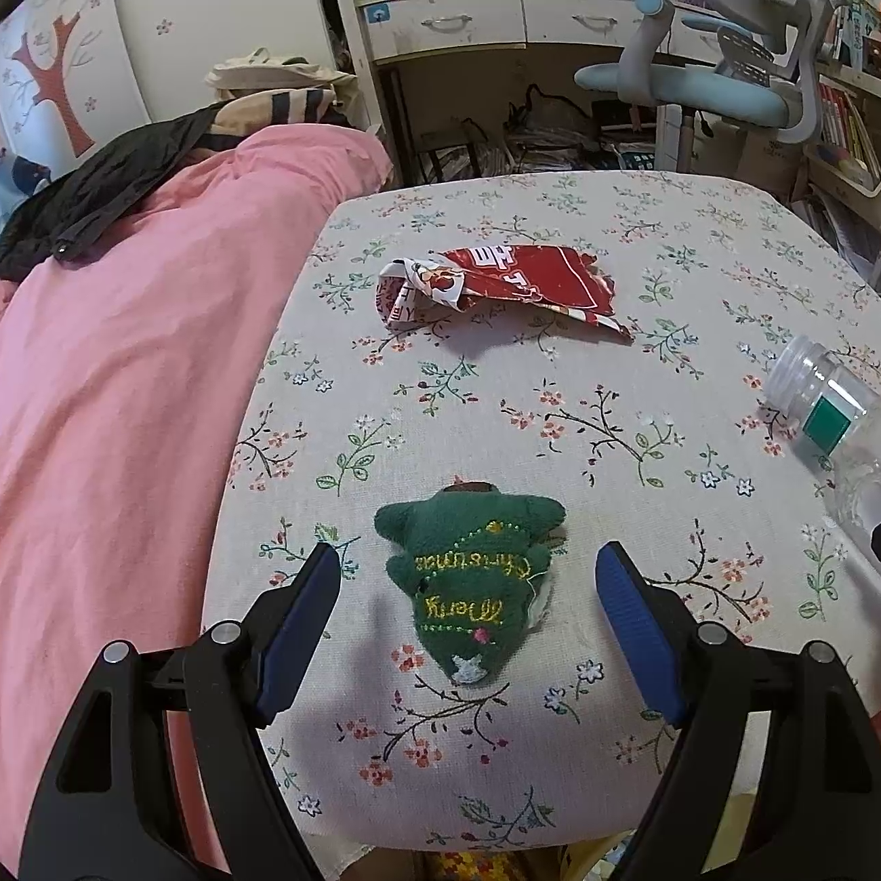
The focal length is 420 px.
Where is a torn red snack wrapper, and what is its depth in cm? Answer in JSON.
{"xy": [503, 284], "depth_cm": 20.8}
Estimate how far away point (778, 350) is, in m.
0.20
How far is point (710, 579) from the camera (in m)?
0.13
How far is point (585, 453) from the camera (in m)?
0.17
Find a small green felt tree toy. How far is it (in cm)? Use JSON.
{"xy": [468, 583], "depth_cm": 12.0}
